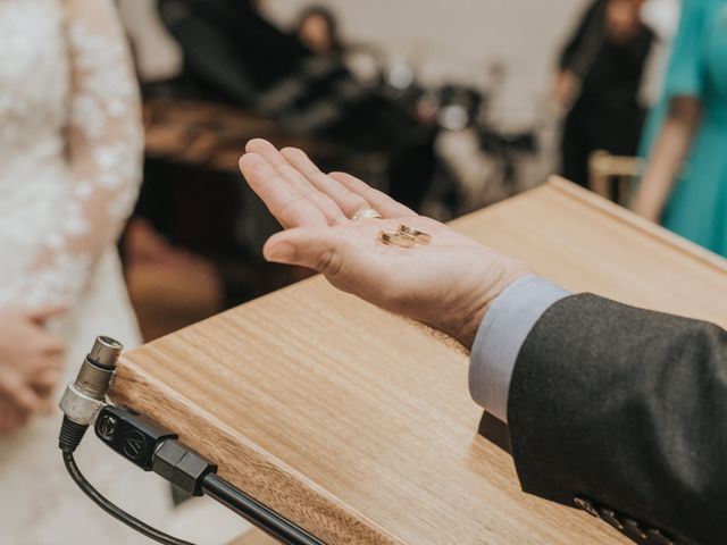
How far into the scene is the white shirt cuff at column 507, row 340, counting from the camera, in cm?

86.0 centimetres.

